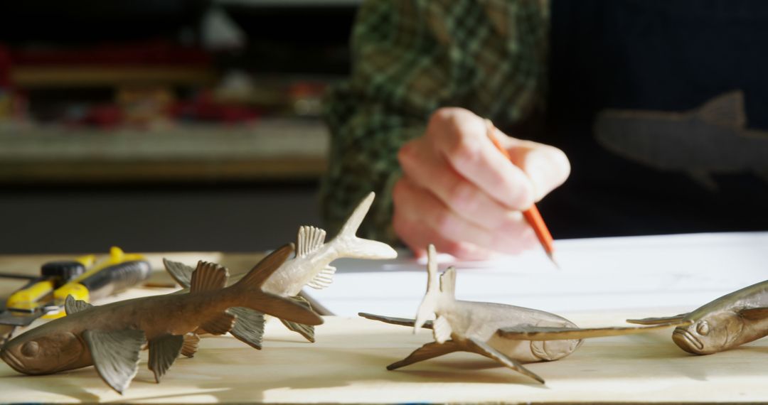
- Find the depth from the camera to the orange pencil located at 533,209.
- 73 cm
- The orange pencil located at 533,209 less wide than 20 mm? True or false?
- True
